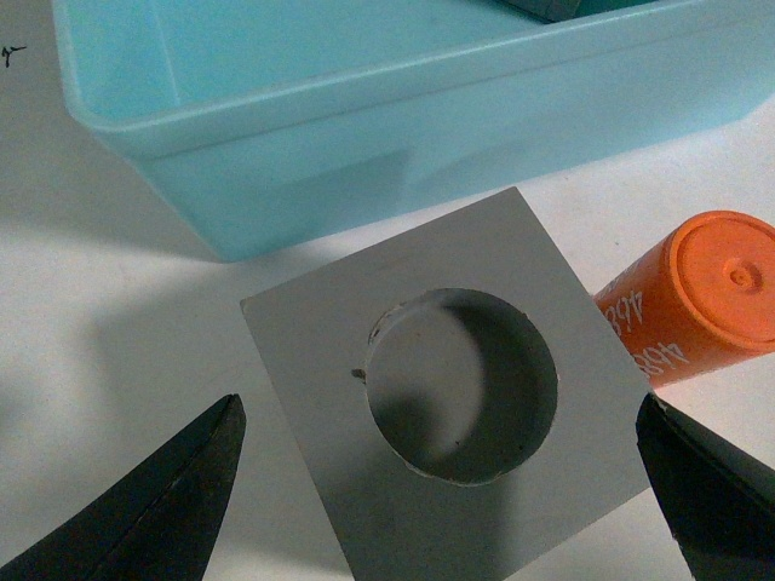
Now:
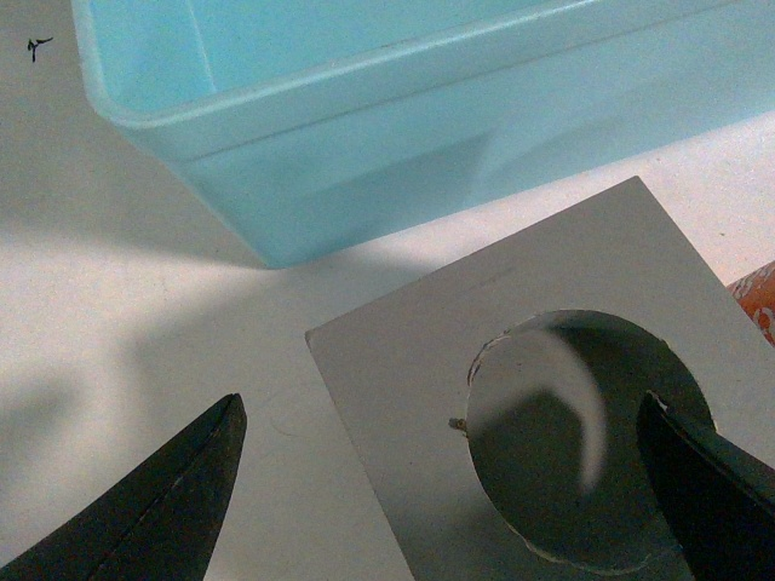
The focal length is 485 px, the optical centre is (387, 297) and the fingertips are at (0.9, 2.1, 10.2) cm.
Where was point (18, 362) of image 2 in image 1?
out of view
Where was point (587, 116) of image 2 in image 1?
[494, 139]
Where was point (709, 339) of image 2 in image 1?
[560, 315]
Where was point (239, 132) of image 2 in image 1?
[196, 138]
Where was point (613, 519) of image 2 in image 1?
[479, 450]
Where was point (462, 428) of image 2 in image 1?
[362, 376]
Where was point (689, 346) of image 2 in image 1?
[545, 320]
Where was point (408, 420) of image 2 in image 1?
[319, 370]
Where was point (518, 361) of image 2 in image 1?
[416, 330]
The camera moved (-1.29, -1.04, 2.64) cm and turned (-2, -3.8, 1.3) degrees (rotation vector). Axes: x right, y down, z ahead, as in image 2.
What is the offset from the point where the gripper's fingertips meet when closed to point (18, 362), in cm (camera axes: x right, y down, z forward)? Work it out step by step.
Match in image 1: out of view, so can't triangulate
Depth by eye: about 18.6 cm
Right of the camera = (x - centre x) * depth / focal length = (18 - 387) * 18.6 / 485 = -14.2 cm
Down from the camera = (y - centre y) * depth / focal length = (362 - 297) * 18.6 / 485 = 2.5 cm
From the fingertips = (right, down, depth) - fingertips = (-14.2, 2.5, 18.6) - (0.9, 2.1, 10.2) = (-15.1, 0.4, 8.4) cm
Between the fingers? no
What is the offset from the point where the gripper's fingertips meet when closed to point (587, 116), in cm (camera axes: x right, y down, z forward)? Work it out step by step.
Match in image 1: (494, 139)
Lens distortion: small
Corrected for the turn = (494, 139) rotated by (2, 3.8, -1.3) degrees = (526, 114)
Shift in x = 526 - 587 = -61 px
Pixels from centre = 526 - 387 = 139 px
Depth = (focal length * move right - pixels from centre * move ahead) / shift = (485 * (-1.29) - 139 * 2.64) / (-61) = (-625.65 - 366.96) / (-61) = -992.61 / (-61) = 16.3 cm
Right of the camera = (x - centre x) * depth / focal length = (587 - 387) * 16.3 / 485 = 6.7 cm
Down from the camera = (y - centre y) * depth / focal length = (116 - 297) * 16.3 / 485 = -6.1 cm
From the fingertips = (right, down, depth) - fingertips = (6.7, -6.1, 16.3) - (0.9, 2.1, 10.2) = (5.8, -8.2, 6.1) cm
Between the fingers? no
